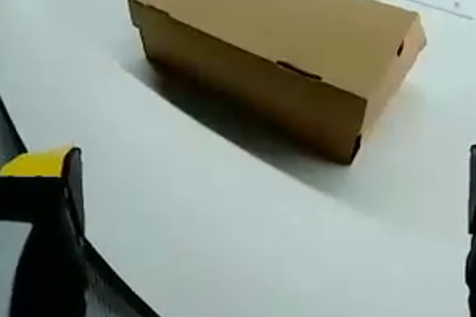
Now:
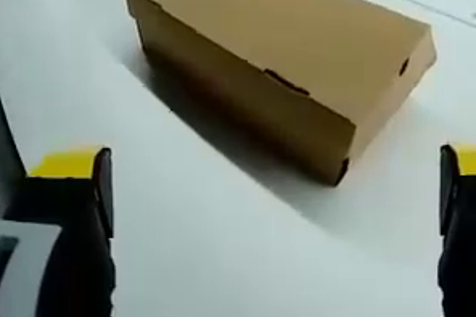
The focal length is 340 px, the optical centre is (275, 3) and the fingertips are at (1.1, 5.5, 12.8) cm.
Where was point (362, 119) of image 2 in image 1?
[371, 95]
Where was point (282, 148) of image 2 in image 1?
[295, 134]
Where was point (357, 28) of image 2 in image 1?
[354, 19]
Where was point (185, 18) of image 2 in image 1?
[194, 22]
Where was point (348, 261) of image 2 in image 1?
[369, 228]
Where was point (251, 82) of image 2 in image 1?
[262, 75]
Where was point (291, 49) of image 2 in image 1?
[299, 41]
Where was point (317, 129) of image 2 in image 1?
[330, 111]
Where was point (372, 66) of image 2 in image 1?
[371, 50]
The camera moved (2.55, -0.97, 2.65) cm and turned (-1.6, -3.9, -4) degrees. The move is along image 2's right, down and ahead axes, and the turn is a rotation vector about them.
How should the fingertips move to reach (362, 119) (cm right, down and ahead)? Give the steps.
In image 1: (371, 95)
Lens distortion: small
Corrected for the turn = (371, 95) rotated by (1.6, 3.9, 4) degrees = (389, 94)
Disparity in x = 389 − 362 = 27 px
Pixels from centre = 389 − 275 = 114 px
Depth = (focal length × move right − pixels from centre × move ahead) / disparity = (340 × 2.55 − 114 × 2.65) / 27 = (867 − 302.1) / 27 = 564.9 / 27 = 20.9 cm
Right of the camera ≈ 5.7 cm
Down from the camera ≈ 7.7 cm
Offset = (right, down, depth) − fingertips = (5.7, 7.7, 20.9) − (1.1, 5.5, 12.8) = (4.6, 2.2, 8.1) cm
If I closed now, would that point be between the fingertips? no
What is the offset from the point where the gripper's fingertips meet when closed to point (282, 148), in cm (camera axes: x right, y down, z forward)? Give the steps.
In image 1: (295, 134)
Lens distortion: small
Corrected for the turn = (295, 134) rotated by (1.6, 3.9, 4) degrees = (309, 126)
Disparity in x = 309 − 282 = 27 px
Pixels from centre = 309 − 275 = 34 px
Depth = (focal length × move right − pixels from centre × move ahead) / disparity = (340 × 2.55 − 34 × 2.65) / 27 = (867 − 90.1) / 27 = 776.9 / 27 = 28.8 cm
Right of the camera ≈ 0.6 cm
Down from the camera ≈ 13.2 cm
Offset = (right, down, depth) − fingertips = (0.6, 13.2, 28.8) − (1.1, 5.5, 12.8) = (-0.5, 7.7, 16.0) cm
If I closed now, would that point be between the fingertips? no
